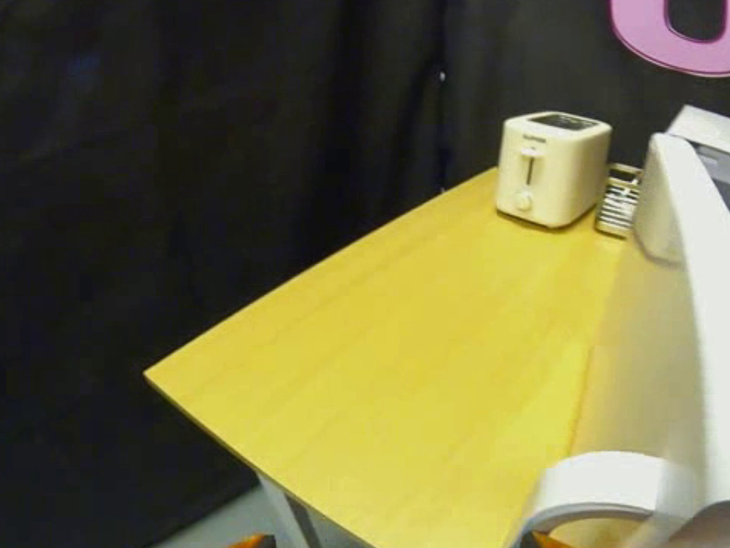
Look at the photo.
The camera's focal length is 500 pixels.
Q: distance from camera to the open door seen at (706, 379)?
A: approximately 0.103m
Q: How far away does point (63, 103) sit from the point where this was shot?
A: approximately 0.468m
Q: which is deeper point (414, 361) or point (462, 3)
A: point (462, 3)
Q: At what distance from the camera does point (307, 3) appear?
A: approximately 0.633m
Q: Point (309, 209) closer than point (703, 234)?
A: no
